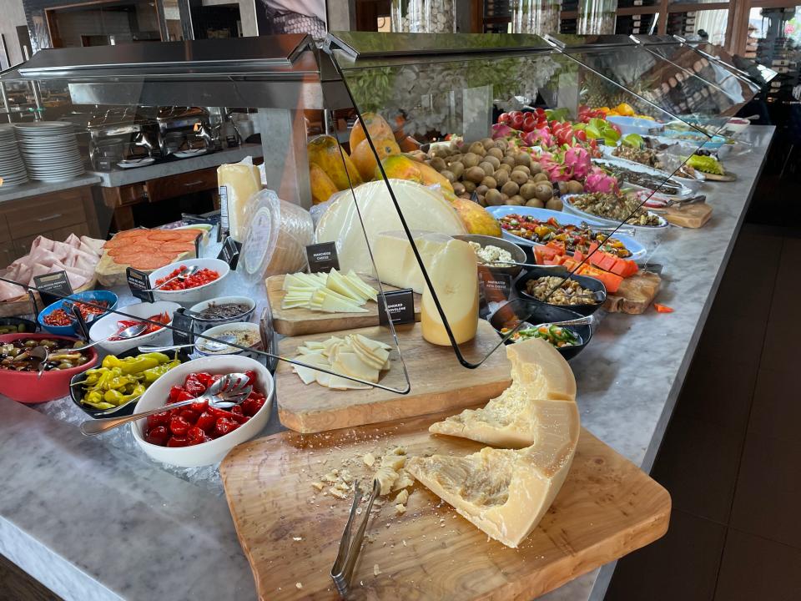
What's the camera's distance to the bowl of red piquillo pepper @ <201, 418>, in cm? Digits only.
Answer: 116.8
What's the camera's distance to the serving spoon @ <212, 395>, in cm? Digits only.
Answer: 120.0
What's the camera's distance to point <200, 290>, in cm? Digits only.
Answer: 125.2
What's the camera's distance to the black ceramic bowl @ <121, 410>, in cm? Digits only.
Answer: 120.7
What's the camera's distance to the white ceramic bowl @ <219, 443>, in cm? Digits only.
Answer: 113.2
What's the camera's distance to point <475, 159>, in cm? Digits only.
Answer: 157.7
